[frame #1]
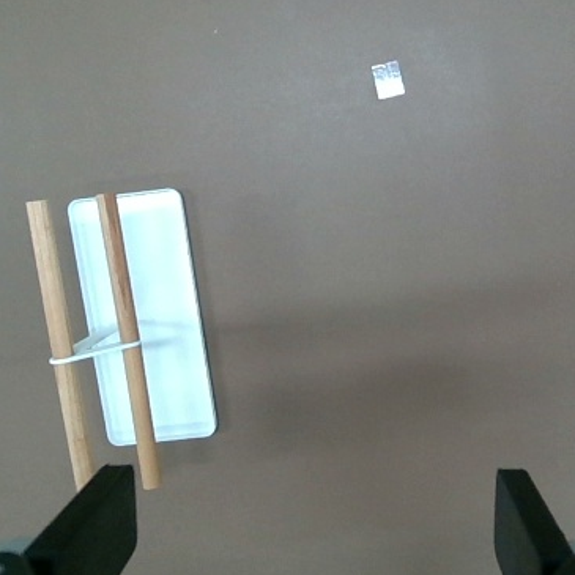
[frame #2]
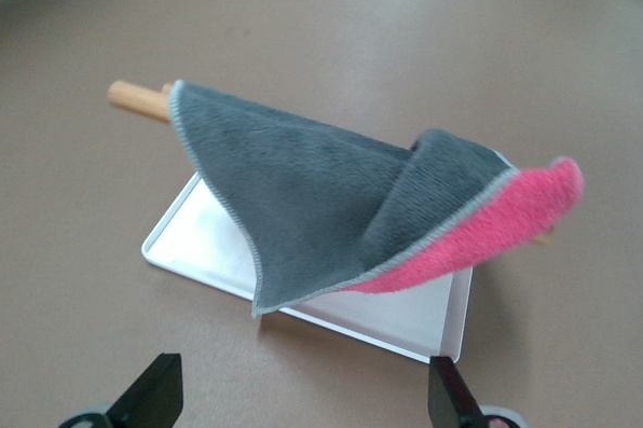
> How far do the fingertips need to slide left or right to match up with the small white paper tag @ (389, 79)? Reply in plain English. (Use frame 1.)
40 millimetres to the right to line up with the small white paper tag @ (389, 79).
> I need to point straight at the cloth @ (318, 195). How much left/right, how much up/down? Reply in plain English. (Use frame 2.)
Move the gripper 3 millimetres to the right and 63 millimetres up.
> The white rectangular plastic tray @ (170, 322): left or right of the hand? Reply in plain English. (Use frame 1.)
Pretty sure it's left.
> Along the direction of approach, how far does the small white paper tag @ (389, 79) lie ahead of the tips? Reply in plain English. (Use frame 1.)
About 401 millimetres, forward only.
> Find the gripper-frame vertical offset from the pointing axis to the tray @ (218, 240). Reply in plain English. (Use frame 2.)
Move 21 millimetres up.
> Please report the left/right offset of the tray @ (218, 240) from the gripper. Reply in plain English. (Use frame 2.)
Should be 79 millimetres to the left.
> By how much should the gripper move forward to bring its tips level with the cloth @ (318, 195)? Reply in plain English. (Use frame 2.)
About 60 millimetres, forward only.
